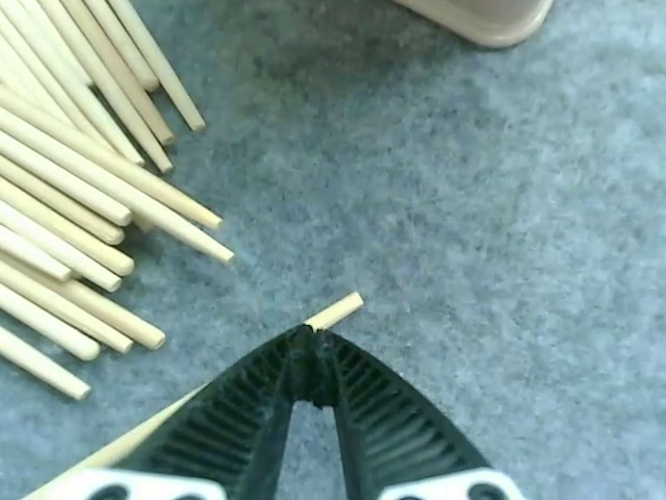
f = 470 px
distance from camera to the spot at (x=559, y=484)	135 millimeters
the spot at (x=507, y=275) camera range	146 millimeters
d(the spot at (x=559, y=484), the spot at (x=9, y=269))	168 millimeters
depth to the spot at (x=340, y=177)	149 millimeters
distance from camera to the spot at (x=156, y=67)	148 millimeters
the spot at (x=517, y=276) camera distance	146 millimeters
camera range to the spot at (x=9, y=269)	133 millimeters
